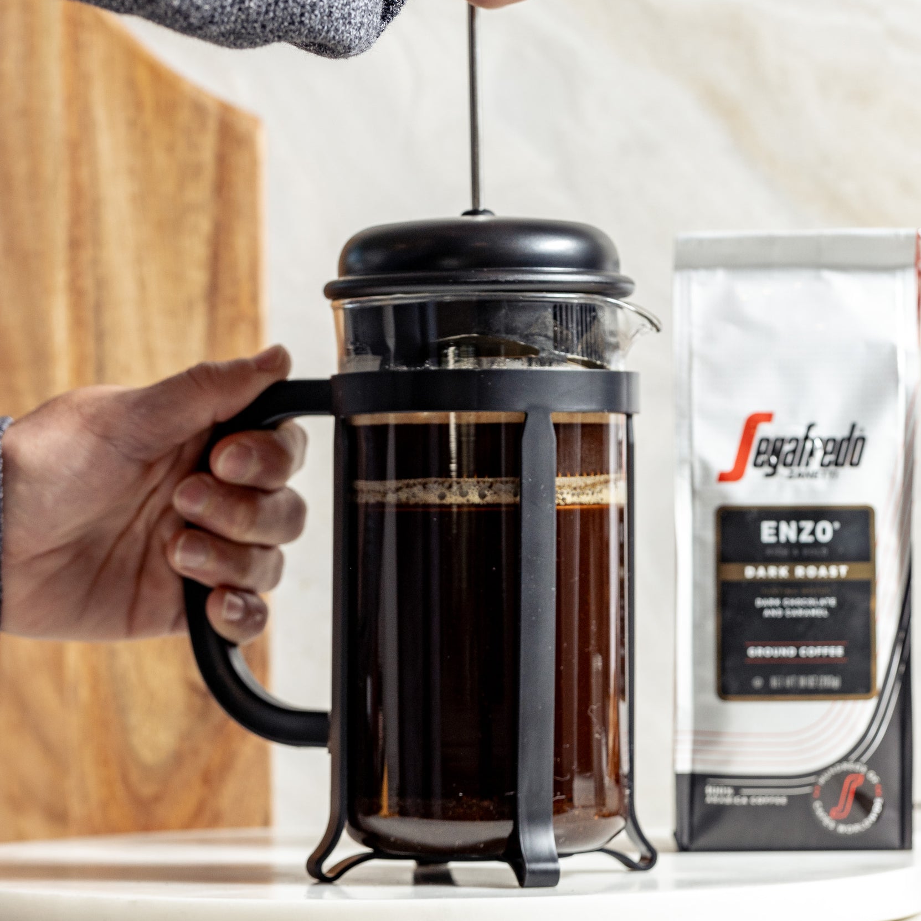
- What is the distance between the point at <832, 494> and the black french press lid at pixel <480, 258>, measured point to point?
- About 8.0 inches.
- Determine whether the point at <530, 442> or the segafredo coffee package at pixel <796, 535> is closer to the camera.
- The point at <530, 442> is closest.
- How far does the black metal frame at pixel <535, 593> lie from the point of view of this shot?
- 26.7 inches, roughly.
